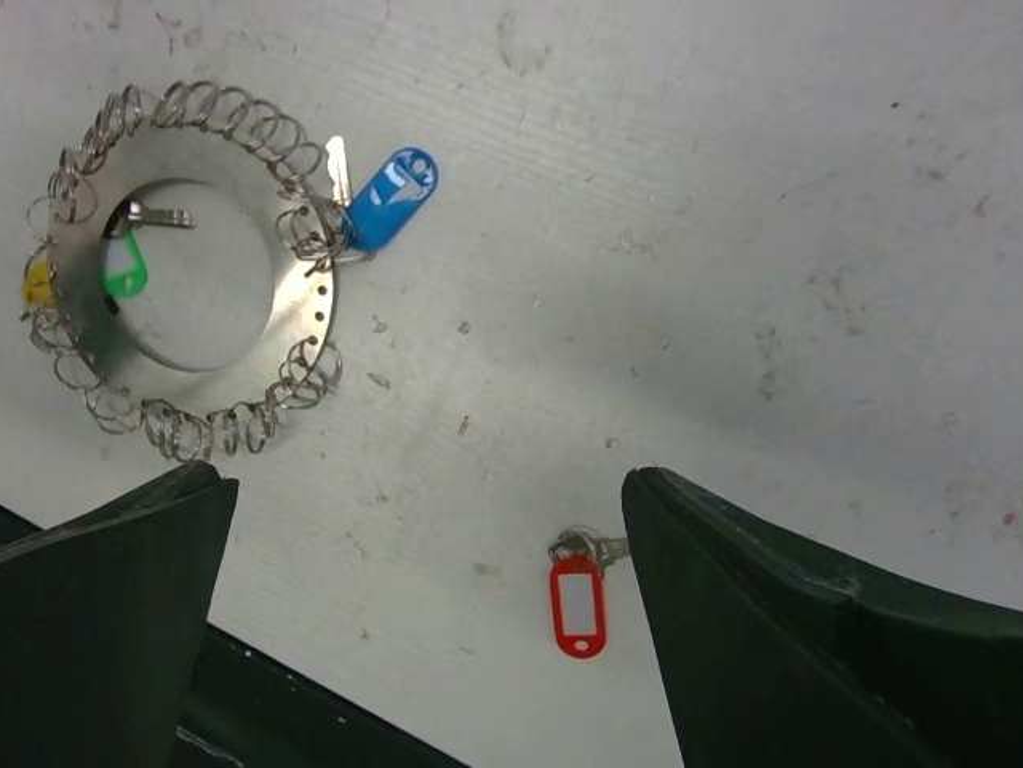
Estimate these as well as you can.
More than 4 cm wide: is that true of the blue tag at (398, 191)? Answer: nope
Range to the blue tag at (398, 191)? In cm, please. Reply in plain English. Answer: The blue tag at (398, 191) lies at roughly 28.6 cm from the camera.
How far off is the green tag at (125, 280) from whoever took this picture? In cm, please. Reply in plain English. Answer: The depth of the green tag at (125, 280) is 32.4 cm.
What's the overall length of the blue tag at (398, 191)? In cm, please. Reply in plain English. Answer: A ruler laid along the blue tag at (398, 191) would read about 5.0 cm.
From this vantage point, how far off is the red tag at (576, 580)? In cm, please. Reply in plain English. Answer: Measured from the camera, the red tag at (576, 580) is 30.1 cm away.
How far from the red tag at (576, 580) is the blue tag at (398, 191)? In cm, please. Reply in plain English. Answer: Measured point to point, the blue tag at (398, 191) and the red tag at (576, 580) are 18.1 cm apart.
